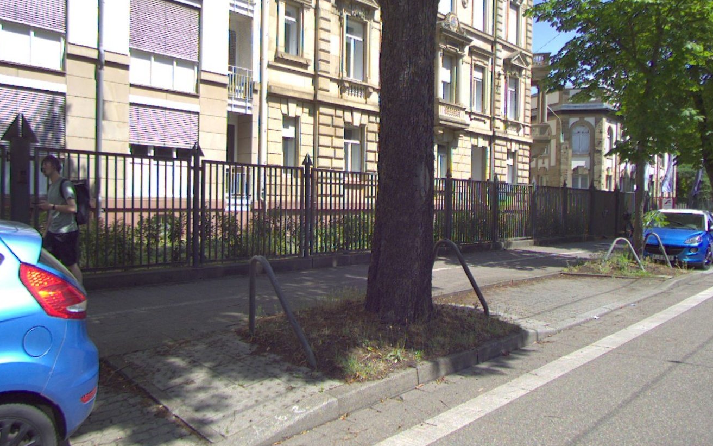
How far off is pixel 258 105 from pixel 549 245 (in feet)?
33.5

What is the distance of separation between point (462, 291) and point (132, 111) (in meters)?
9.89

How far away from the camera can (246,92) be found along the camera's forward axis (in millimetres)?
16561

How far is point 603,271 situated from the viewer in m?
12.0

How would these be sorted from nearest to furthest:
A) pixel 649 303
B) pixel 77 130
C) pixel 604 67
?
1. pixel 649 303
2. pixel 77 130
3. pixel 604 67

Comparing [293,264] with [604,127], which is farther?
[604,127]

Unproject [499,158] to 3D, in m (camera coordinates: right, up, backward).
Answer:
(7.20, 3.16, -28.11)

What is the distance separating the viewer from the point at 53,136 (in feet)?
40.6

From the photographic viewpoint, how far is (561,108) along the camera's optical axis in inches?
1574

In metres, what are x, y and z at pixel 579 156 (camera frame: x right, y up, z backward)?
(15.86, 4.58, -40.04)

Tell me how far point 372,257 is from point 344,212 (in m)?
5.50

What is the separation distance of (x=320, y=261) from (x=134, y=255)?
12.1 feet

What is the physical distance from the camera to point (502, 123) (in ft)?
93.5

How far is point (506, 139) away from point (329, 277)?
2147 centimetres

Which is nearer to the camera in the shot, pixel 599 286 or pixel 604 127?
pixel 599 286

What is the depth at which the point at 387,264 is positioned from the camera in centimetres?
593

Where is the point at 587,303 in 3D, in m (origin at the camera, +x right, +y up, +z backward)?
(3.54, -1.18, -8.69)

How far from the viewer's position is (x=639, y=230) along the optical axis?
42.5 feet

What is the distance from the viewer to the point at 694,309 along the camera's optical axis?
27.9 ft

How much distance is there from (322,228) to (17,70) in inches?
311

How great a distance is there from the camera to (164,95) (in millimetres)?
14407

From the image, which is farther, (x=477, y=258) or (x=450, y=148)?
(x=450, y=148)

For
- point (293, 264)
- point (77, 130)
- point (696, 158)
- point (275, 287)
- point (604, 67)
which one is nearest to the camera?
point (275, 287)
